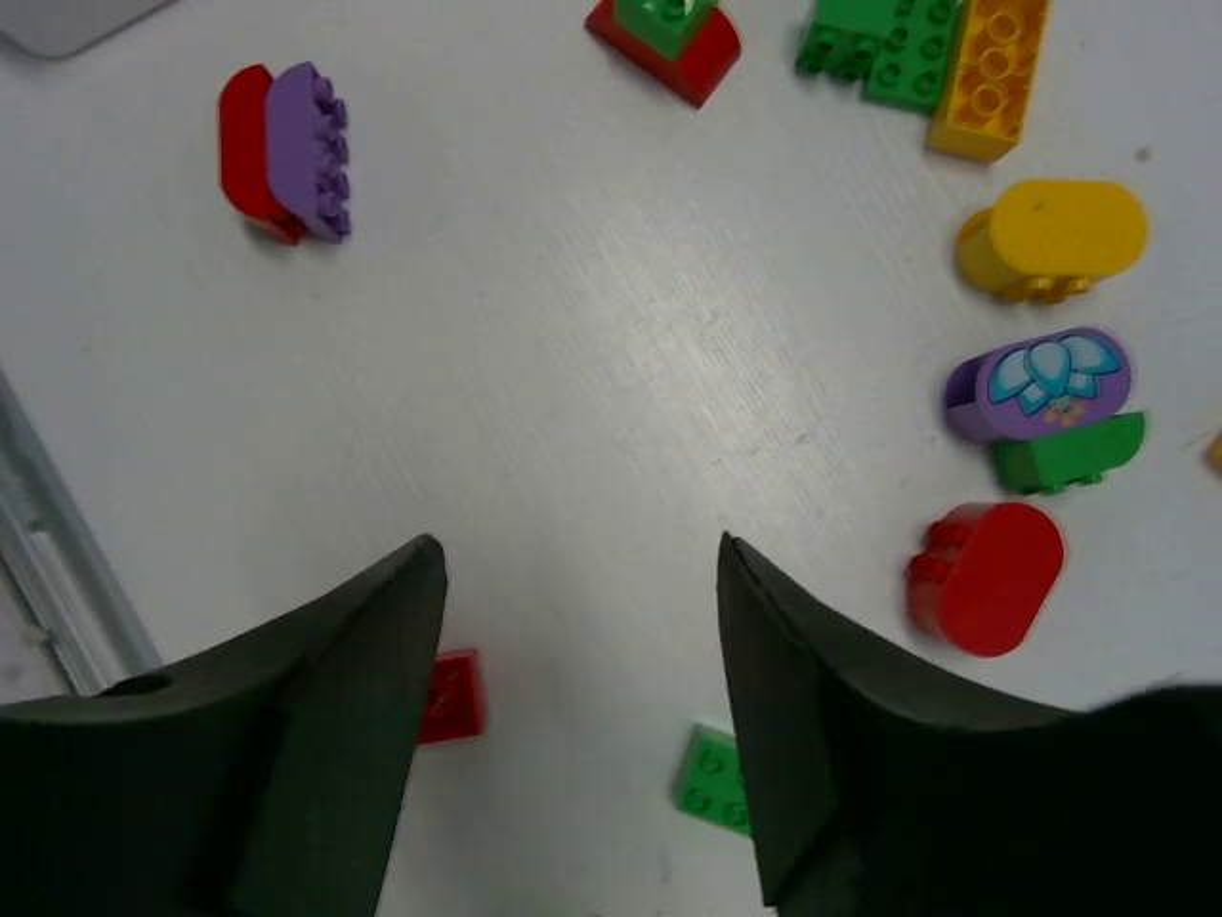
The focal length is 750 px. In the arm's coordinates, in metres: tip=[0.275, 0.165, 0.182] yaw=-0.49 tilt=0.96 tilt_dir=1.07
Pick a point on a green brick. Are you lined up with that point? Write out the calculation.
Green brick: pixel (711, 793)
Where the gripper would land if lowered straight down: (592, 537)
Gap right in the image ≈ 0.049 m
Gap up in the image ≈ -0.102 m
Image right, in the arm's axes = (cos(yaw), sin(yaw)) = (cos(-0.49), sin(-0.49)) = (0.882, -0.471)
Image up, in the arm's axes = (-sin(yaw), cos(yaw)) = (0.471, 0.882)
Move = gap right * image right + gap up * image up = 0.049 * (0.882, -0.471) + (-0.102) * (0.471, 0.882) = (-0.005, -0.113) m
Target = tip + move = (0.275, 0.165) + (-0.005, -0.113) = (0.270, 0.052) m
Distance to move = sqrt((-0.005)^2 + (-0.113)^2) = 0.113 m
Lined up (within 0.02 m)? 0.113 >= 0.02, so no
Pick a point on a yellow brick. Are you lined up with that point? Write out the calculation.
Yellow brick: pixel (982, 113)
Where the gripper would land if lowered straight down: (592, 537)
Gap right in the image ≈ 0.159 m
Gap up in the image ≈ 0.176 m
Image right, in the arm's axes = (cos(yaw), sin(yaw)) = (cos(-0.49), sin(-0.49)) = (0.882, -0.471)
Image up, in the arm's axes = (-sin(yaw), cos(yaw)) = (0.471, 0.882)
Move = gap right * image right + gap up * image up = 0.159 * (0.882, -0.471) + 0.176 * (0.471, 0.882) = (0.223, 0.080) m
Target = tip + move = (0.275, 0.165) + (0.223, 0.080) = (0.498, 0.245) m
Distance to move = sqrt(0.223^2 + 0.080^2) = 0.237 m
Lined up (within 0.02 m)? 0.237 >= 0.02, so no
